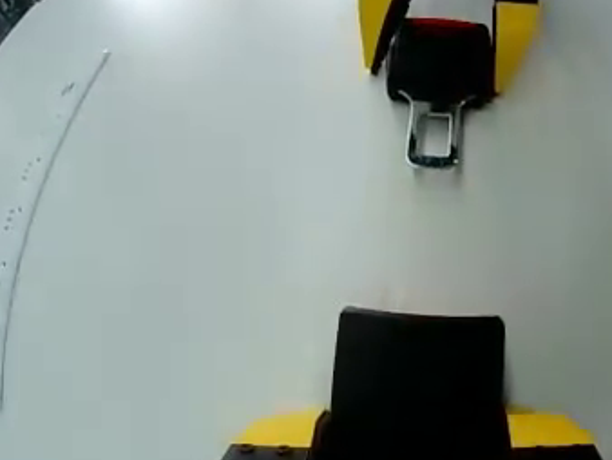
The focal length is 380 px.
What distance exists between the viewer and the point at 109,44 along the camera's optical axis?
292mm

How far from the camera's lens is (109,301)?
0.554 feet

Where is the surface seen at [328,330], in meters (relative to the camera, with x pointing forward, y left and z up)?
(0.136, -0.007, -0.036)

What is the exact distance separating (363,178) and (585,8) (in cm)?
20.6

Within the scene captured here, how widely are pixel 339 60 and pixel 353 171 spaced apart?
0.075 m

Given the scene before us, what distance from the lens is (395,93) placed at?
166mm

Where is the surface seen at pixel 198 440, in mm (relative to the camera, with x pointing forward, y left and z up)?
(131, 47, -80)

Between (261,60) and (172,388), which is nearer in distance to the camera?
(172,388)

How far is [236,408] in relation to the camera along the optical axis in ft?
0.434

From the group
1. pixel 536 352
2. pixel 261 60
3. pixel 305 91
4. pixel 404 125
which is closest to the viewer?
pixel 536 352

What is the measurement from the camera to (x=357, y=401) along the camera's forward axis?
93 mm

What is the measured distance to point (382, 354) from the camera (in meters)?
0.096

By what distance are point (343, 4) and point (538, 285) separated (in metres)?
0.208

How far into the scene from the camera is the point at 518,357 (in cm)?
11.2

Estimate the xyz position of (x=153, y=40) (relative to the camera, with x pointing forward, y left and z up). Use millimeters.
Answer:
(265, 132, 146)

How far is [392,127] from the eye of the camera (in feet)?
0.545

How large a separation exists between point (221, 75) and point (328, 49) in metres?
0.066

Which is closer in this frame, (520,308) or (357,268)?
(520,308)

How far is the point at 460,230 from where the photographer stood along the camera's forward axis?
0.137 metres

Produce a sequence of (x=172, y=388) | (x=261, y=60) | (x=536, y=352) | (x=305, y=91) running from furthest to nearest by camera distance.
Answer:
1. (x=261, y=60)
2. (x=305, y=91)
3. (x=172, y=388)
4. (x=536, y=352)

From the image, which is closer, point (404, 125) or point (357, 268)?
point (357, 268)

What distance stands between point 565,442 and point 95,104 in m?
0.323

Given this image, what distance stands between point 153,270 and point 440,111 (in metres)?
0.150
